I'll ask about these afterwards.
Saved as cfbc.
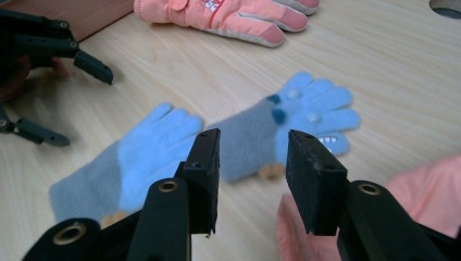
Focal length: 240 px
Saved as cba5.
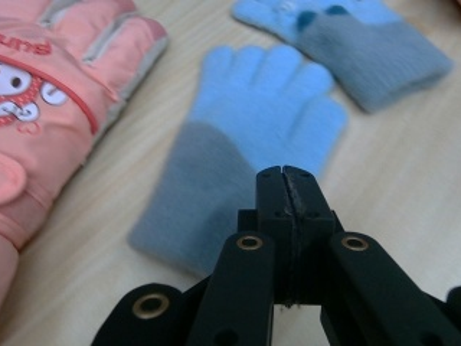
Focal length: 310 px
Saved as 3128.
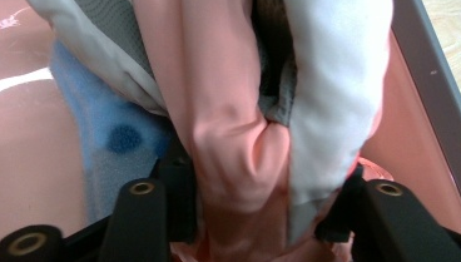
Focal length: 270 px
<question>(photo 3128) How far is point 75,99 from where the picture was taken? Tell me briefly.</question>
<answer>The camera is 12.9 cm from point 75,99.</answer>
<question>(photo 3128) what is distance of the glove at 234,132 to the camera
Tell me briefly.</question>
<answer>Around 6.7 cm.</answer>
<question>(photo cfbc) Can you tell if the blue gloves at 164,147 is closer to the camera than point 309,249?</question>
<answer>No.</answer>
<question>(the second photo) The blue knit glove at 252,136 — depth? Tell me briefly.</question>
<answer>Estimated at 15.6 cm.</answer>
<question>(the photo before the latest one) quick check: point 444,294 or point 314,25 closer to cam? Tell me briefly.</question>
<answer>Point 444,294.</answer>
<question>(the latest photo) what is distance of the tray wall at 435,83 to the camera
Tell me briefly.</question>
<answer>Maybe 10.6 cm.</answer>
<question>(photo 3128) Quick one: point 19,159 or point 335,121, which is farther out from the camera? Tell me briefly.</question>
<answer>Point 19,159 sits farther back.</answer>
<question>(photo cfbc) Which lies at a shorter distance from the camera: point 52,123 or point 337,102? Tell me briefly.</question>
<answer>Point 337,102 is in front.</answer>
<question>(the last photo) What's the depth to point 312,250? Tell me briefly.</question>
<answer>I'd estimate 8.0 cm.</answer>
